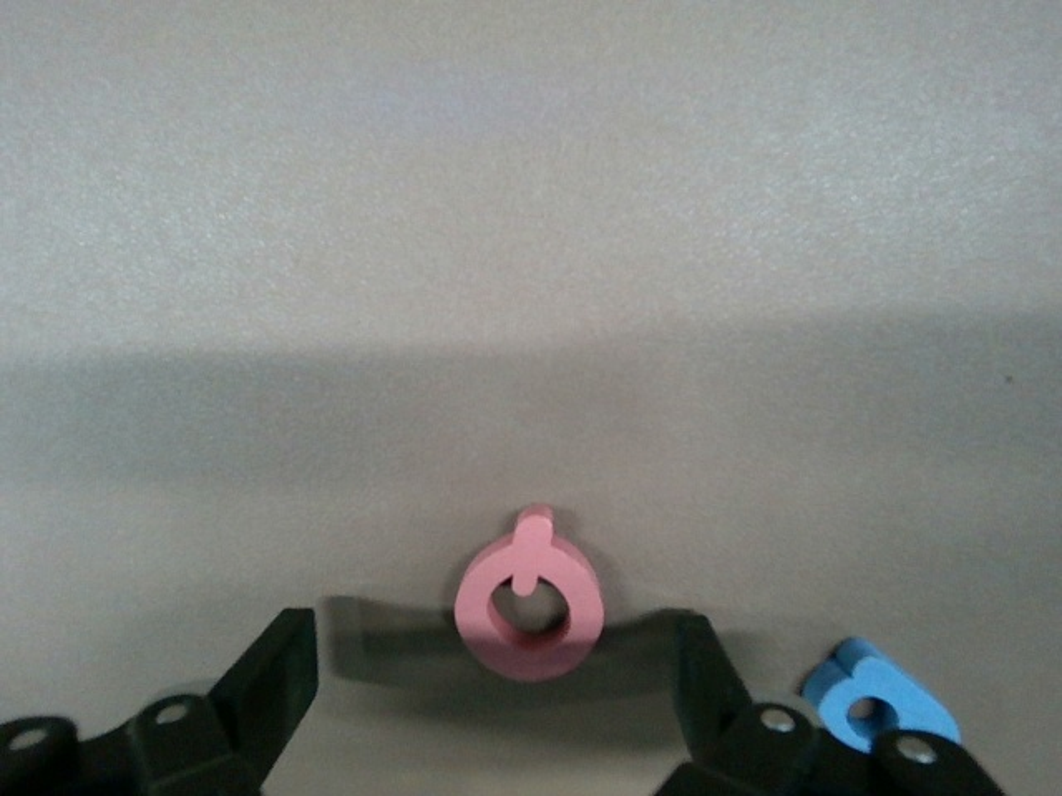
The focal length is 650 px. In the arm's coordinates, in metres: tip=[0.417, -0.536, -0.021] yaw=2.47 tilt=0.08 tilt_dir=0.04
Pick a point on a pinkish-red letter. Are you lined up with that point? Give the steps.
Pinkish-red letter: pixel (526, 607)
Where the gripper would land: (495, 648)
Offset right in the image ≈ 0.009 m
Offset up in the image ≈ 0.017 m
Image right, in the arm's axes = (cos(yaw), sin(yaw)) = (cos(2.47), sin(2.47)) = (-0.783, 0.622)
Image up, in the arm's axes = (-sin(yaw), cos(yaw)) = (-0.622, -0.783)
Move = offset right × image right + offset up × image up = 0.009 × (-0.783, 0.622) + 0.017 × (-0.622, -0.783) = (-0.018, -0.008) m
New position = tip + move = (0.417, -0.536) + (-0.018, -0.008) = (0.399, -0.544) m
Length of the move = √((-0.018)² + (-0.008)²) = 0.01970 m
Lined up (within 0.02 m)? 0.01970 < 0.02, so yes
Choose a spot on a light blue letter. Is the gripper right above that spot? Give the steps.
Light blue letter: pixel (880, 705)
Where the gripper would land: (495, 648)
Offset right in the image ≈ 0.089 m
Offset up in the image ≈ -0.004 m
Image right, in the arm's axes = (cos(yaw), sin(yaw)) = (cos(2.47), sin(2.47)) = (-0.783, 0.622)
Image up, in the arm's axes = (-sin(yaw), cos(yaw)) = (-0.622, -0.783)
Move = offset right × image right + offset up × image up = 0.089 × (-0.783, 0.622) + (-0.004) × (-0.622, -0.783) = (-0.067, 0.058) m
New position = tip + move = (0.417, -0.536) + (-0.067, 0.058) = (0.350, -0.478) m
Length of the move = √((-0.067)² + 0.058²) = 0.089 m
Lined up (within 0.02 m)? 0.089 ≥ 0.02, so no
